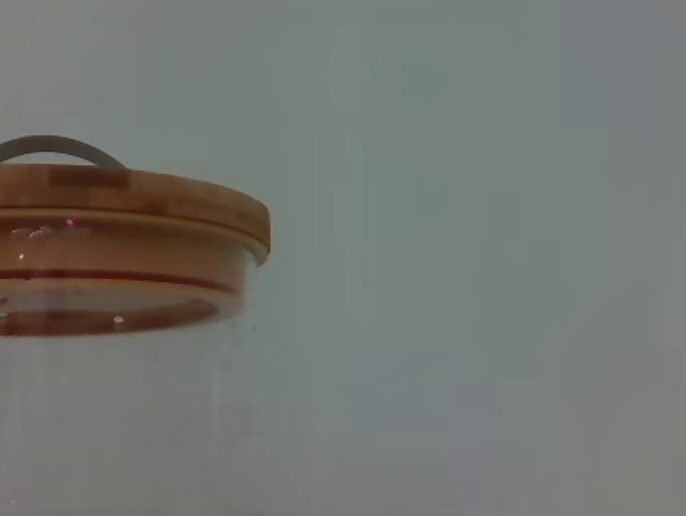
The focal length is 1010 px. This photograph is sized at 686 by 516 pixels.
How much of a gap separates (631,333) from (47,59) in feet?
1.024

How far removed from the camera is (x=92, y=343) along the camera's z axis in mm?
380

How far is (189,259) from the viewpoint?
321mm

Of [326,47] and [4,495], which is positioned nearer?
[4,495]

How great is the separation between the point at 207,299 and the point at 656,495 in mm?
251

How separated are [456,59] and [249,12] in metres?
0.106

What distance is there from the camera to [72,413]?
1.197ft

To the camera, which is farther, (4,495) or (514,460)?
(514,460)

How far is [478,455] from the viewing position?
18.62 inches

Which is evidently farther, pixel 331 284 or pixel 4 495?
pixel 331 284

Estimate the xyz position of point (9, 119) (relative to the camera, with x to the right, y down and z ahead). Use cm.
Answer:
(-16.1, -6.7, 49.1)

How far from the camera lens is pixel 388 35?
503 mm

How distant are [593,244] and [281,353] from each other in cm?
15.9

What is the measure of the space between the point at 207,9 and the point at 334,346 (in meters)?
0.180

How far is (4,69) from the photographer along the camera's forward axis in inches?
19.49

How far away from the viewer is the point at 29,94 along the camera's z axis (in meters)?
0.494

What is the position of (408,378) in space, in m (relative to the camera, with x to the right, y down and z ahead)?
(0.031, 0.057, 0.478)

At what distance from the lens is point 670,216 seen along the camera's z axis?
48.9 cm

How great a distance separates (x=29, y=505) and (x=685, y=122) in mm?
347

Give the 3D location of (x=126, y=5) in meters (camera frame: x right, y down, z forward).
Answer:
(-0.108, -0.126, 0.502)

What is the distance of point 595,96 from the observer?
1.636 feet
